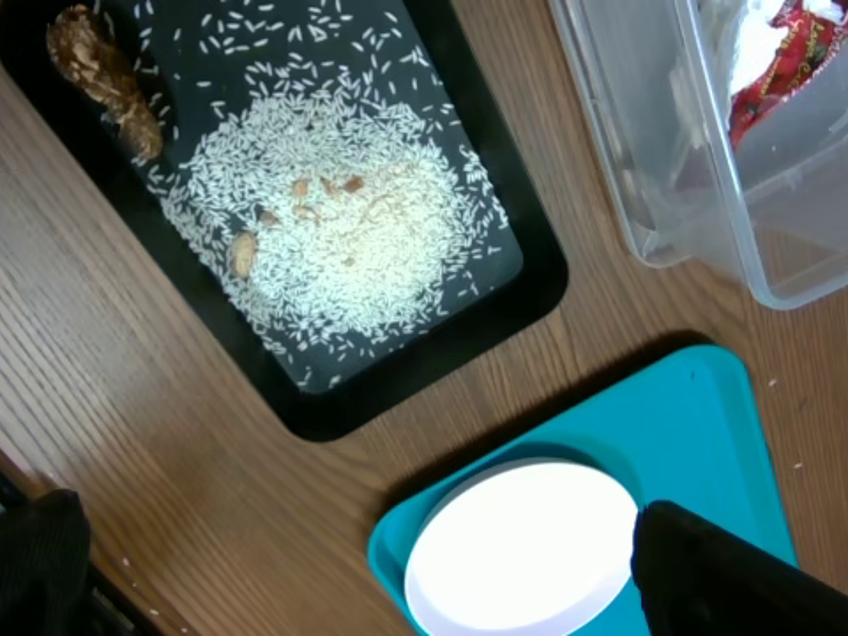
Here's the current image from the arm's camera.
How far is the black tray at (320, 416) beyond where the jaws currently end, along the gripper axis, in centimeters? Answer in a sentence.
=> The black tray at (320, 416) is 22.9 cm ahead.
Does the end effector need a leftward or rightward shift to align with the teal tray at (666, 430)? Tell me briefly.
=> Confirmed: right.
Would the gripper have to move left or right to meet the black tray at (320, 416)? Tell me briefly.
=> My answer: left.
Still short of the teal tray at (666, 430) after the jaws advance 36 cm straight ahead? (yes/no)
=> no
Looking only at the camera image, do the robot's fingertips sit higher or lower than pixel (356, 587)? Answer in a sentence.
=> The robot's fingertips are higher in the camera image.
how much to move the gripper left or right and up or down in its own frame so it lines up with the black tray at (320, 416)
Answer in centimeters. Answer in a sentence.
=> Go 2.8 cm to the left and 14.3 cm down.
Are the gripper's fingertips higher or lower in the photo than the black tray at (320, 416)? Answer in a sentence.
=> In the photo, the gripper's fingertips appear lower than the black tray at (320, 416).
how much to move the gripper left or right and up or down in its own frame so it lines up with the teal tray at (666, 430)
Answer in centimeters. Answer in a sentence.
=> The in-plane displacement from the gripper axis to the teal tray at (666, 430) amounts to 22.8 cm to the right and 19.2 cm down.
